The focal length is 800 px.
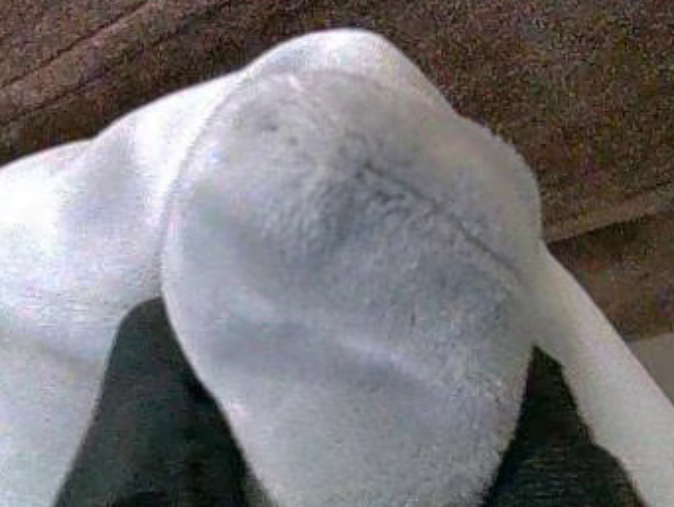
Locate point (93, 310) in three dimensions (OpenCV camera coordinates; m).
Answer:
(-0.034, 0.008, 0.107)

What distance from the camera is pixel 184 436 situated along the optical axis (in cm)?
6.3

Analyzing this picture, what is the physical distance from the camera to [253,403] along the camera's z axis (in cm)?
6.5

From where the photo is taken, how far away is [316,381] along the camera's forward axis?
6.3cm

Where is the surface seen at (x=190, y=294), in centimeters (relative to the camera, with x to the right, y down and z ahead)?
(-1.2, 0.3, 6.5)

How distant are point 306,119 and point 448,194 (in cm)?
1.2

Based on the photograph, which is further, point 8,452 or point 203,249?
point 8,452

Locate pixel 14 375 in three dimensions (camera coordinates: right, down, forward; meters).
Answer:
(-0.045, 0.017, 0.107)

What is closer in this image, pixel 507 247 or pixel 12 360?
pixel 507 247

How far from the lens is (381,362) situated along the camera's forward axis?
0.203ft

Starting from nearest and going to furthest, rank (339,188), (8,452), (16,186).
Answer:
(339,188) → (8,452) → (16,186)

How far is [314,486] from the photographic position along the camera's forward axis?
6.5 cm

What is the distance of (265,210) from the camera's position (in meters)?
0.06

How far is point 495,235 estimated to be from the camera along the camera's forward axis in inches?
2.45

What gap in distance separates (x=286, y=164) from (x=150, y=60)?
93 millimetres

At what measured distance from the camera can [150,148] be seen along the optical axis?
11.4 centimetres

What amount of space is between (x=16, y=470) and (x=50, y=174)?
4.8 centimetres

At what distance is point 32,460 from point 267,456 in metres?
0.05

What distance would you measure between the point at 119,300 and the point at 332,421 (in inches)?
2.03

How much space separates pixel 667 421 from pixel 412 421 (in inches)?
2.48

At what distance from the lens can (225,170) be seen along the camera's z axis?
0.205ft

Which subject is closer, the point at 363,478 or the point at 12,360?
the point at 363,478

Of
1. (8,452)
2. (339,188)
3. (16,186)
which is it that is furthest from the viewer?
(16,186)
